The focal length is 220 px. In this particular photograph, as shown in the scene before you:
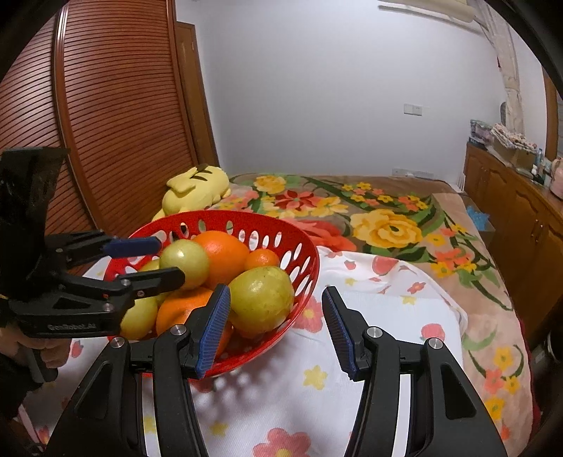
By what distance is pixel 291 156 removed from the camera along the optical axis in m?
2.023

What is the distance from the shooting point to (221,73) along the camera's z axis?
1.663 m

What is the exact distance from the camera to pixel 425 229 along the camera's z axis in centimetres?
76.6

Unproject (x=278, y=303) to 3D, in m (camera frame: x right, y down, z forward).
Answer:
(0.002, 0.057, 0.169)

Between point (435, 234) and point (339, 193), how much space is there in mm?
550

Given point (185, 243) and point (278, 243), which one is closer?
point (185, 243)

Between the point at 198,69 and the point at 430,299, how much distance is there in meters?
2.373

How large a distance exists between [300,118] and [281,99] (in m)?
0.257

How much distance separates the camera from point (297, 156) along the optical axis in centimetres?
200.4

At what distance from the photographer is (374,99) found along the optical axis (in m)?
1.442

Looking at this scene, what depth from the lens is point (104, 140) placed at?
2.034 feet

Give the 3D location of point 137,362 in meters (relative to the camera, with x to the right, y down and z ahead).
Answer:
(-0.053, 0.049, 0.058)

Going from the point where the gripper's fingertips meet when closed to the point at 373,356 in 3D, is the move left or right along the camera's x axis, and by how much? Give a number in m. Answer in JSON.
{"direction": "right", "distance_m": 0.035}

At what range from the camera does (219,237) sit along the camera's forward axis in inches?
9.78

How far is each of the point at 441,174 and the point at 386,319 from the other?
2.086 metres

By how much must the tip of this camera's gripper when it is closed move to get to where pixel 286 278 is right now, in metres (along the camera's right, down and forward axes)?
(0.009, 0.004, 0.061)

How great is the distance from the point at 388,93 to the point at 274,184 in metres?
1.308

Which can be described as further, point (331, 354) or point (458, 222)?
point (458, 222)

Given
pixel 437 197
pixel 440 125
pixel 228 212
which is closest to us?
pixel 228 212

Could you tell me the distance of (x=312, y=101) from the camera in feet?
5.362

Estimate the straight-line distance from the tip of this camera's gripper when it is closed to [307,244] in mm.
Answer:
95

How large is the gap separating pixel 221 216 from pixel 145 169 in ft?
2.737

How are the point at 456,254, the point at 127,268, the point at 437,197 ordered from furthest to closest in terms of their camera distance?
the point at 437,197 → the point at 456,254 → the point at 127,268

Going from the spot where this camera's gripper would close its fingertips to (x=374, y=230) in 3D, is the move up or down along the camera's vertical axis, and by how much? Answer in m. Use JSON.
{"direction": "up", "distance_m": 0.048}

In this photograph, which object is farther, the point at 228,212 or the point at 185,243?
the point at 228,212

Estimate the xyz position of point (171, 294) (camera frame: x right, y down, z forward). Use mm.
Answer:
(-104, 62, 191)

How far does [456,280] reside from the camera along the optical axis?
1.680 ft
